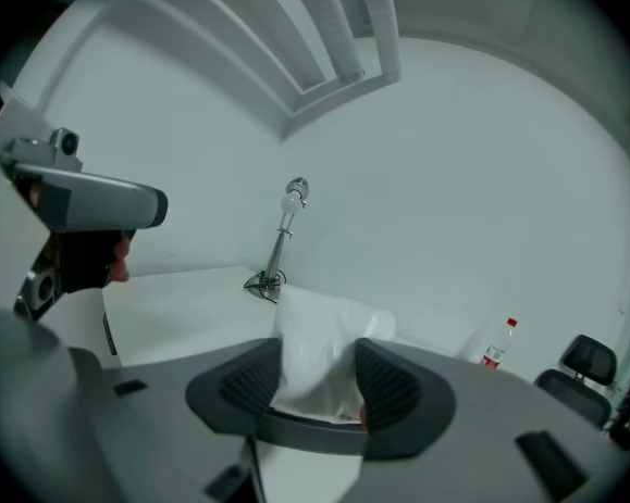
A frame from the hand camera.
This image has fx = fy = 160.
**Which one is more distant from the lens: the spot at column 301, row 120 or the spot at column 167, row 237?**
the spot at column 301, row 120

**How far is the spot at column 195, row 202 from where the picture was taken? Spell it out.**
five hundred twenty-nine millimetres

**How far is the spot at column 260, row 188 from where the picture was taken? Spell it out.**
seven hundred sixty-six millimetres

**Give me the direct distance from the spot at column 285, row 373 to the spot at column 167, row 237. Spell it out.**
six hundred forty-two millimetres

**Could you estimate how far the spot at column 384, row 174 is from the camera? Spell it out.**
five hundred seventy-one millimetres

**Is the spot at column 285, row 373 more in the foreground than the spot at column 367, row 265?**
yes

**distance from the spot at column 195, row 202 to the spot at column 260, row 188? Spell it out.**
three hundred twenty-four millimetres

**Give an estimate of the distance between the spot at column 367, row 265 and the spot at column 301, row 120. Spell it out.**
seven hundred ninety-five millimetres

